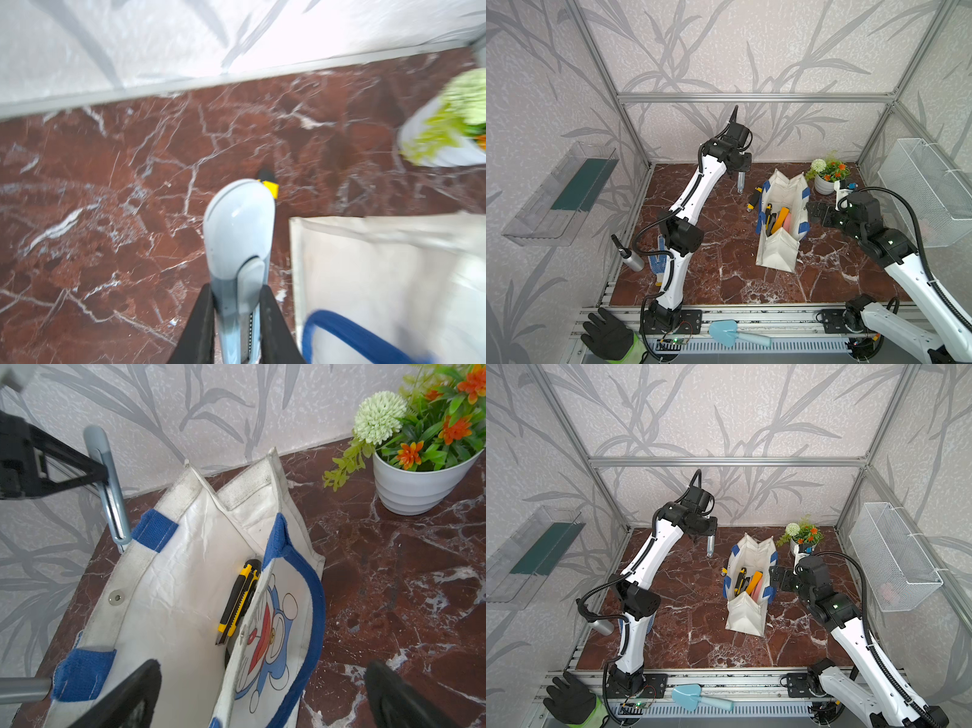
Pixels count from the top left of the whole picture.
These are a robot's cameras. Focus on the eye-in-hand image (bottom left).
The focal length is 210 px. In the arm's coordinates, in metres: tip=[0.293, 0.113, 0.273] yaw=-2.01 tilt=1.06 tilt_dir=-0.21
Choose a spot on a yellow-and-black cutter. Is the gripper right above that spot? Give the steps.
Yellow-and-black cutter: pixel (238, 604)
Spot straight below the gripper: (330, 681)
Offset right in the picture ≈ -0.137 m
Offset up in the picture ≈ 0.112 m
Picture right, in the arm's axes = (cos(yaw), sin(yaw)) = (cos(-2.01), sin(-2.01)) = (-0.425, -0.905)
Picture up, in the arm's axes = (-sin(yaw), cos(yaw)) = (0.905, -0.425)
Move = offset right × picture right + offset up × picture up = -0.137 × (-0.425, -0.905) + 0.112 × (0.905, -0.425) = (0.160, 0.076) m
Target = tip + move = (0.293, 0.113) + (0.160, 0.076) = (0.453, 0.189) m
Length of the move = √(0.160² + 0.076²) = 0.177 m
Lined up (within 0.02 m)? 0.177 ≥ 0.02, so no
